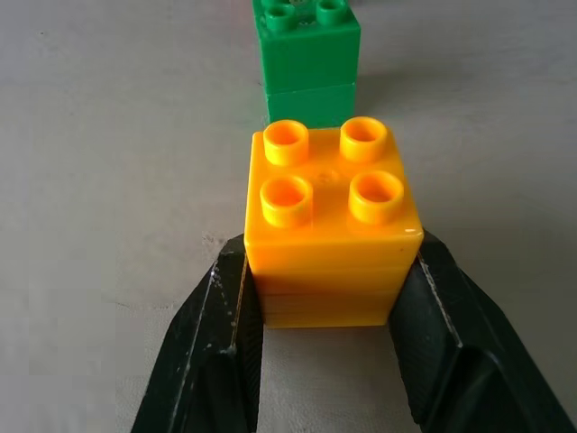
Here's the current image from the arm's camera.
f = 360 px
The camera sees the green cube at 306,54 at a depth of 116mm.
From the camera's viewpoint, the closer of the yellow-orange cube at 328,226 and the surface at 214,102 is the yellow-orange cube at 328,226.
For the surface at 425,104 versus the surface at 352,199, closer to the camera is the surface at 352,199.
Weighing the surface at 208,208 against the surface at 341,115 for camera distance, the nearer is the surface at 208,208.
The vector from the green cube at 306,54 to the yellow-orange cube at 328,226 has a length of 72mm.
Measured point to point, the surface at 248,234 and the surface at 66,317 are 63mm apart.
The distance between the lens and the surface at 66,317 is 95mm.
